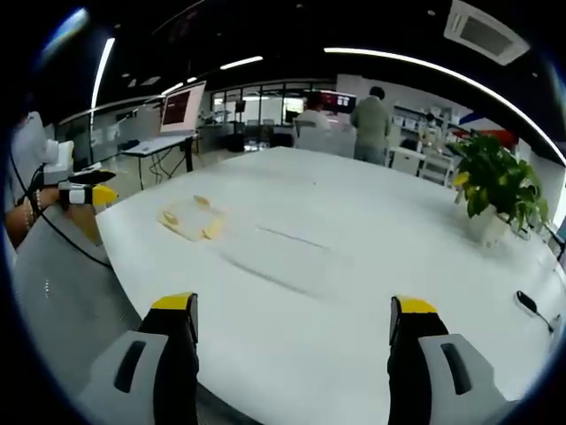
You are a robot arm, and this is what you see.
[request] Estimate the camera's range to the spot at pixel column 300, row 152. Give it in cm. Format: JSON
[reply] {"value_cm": 112.9}
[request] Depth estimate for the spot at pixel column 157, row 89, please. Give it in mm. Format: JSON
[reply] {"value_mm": 3884}
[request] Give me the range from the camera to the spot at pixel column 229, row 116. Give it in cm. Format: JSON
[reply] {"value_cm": 506.8}
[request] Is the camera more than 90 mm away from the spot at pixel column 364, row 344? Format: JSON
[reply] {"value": true}
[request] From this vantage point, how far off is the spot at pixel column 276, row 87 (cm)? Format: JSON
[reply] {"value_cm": 470.7}
